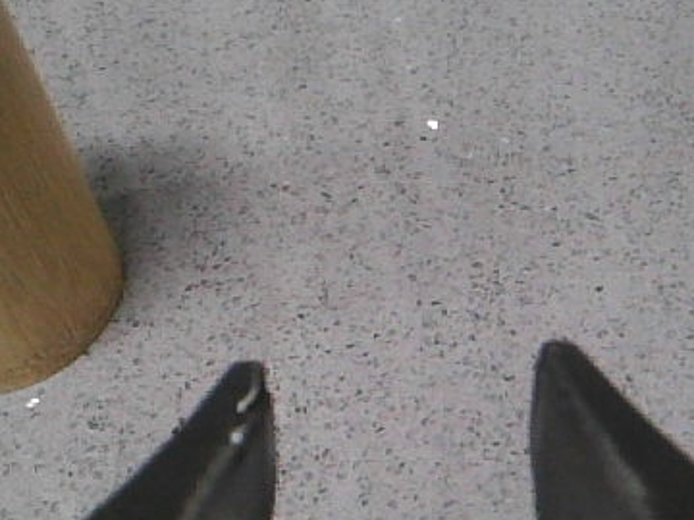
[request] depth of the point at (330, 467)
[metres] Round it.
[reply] 0.31 metres
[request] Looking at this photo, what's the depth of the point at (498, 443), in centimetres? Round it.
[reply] 31 centimetres
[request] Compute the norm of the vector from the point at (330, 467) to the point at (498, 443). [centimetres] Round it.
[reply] 5 centimetres
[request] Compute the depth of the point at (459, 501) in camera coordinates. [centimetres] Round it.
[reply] 30 centimetres
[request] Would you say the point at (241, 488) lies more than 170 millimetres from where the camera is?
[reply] no
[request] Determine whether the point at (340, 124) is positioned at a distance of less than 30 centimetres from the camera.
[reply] no
